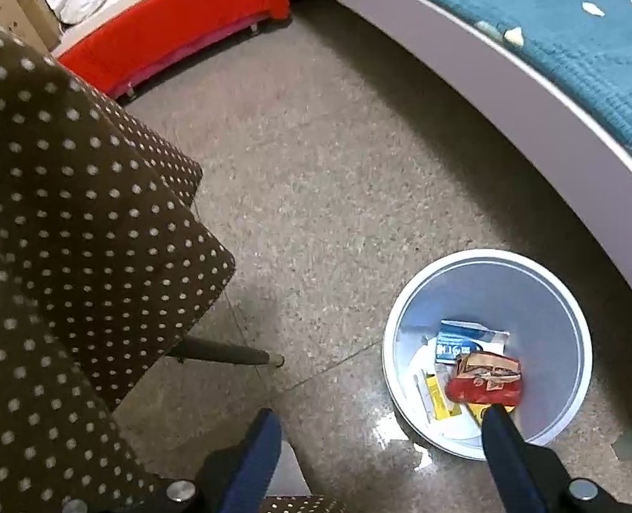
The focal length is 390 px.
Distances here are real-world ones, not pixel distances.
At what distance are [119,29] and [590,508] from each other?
142.7cm

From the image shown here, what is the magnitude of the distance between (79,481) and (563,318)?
0.49 m

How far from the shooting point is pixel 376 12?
679 millimetres

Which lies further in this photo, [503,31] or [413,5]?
[413,5]

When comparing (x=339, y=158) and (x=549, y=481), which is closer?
(x=549, y=481)

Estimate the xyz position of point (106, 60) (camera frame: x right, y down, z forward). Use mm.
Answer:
(-722, -677, 1047)

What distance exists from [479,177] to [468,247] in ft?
0.61

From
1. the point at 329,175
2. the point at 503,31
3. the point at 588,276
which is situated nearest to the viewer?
the point at 503,31

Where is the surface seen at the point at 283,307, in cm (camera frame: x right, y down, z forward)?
(-6.3, 9.7, 74.4)

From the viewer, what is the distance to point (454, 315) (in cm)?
57.6

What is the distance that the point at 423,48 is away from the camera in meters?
0.60

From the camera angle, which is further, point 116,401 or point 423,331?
point 423,331

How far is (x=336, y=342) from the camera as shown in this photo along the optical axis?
69.0 centimetres

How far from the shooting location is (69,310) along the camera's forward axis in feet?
0.55

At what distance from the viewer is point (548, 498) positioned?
5.8cm

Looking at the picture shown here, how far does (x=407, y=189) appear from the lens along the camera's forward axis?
0.81m

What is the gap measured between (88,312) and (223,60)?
4.300 feet

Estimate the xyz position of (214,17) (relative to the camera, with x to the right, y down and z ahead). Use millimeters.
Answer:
(-378, -830, 1125)

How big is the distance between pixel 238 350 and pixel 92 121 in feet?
1.47

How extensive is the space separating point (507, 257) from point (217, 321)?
561 mm

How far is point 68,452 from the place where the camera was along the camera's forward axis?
113 millimetres

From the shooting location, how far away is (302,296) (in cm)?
74.5

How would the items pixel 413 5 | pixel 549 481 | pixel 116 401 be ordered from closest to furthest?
1. pixel 549 481
2. pixel 116 401
3. pixel 413 5
